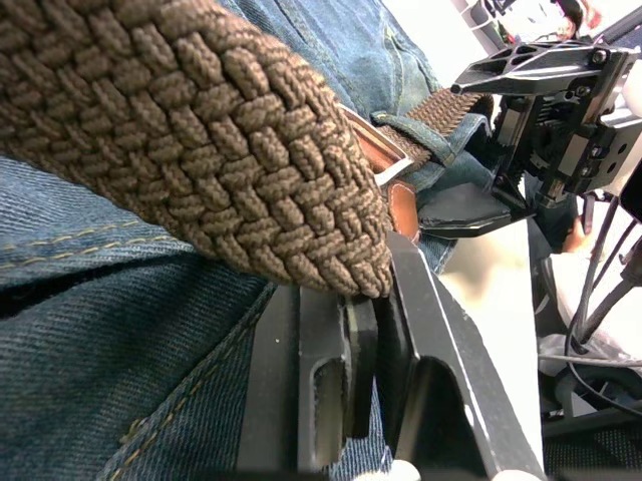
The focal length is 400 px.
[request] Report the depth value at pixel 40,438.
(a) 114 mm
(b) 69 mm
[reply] b
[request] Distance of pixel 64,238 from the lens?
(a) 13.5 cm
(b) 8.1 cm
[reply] b
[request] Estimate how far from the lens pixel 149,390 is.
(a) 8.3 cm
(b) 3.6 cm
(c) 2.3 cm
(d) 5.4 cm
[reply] a
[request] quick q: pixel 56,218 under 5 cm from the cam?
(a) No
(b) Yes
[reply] a
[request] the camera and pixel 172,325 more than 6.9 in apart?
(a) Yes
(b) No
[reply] b
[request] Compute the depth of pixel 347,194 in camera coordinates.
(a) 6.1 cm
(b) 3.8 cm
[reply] a
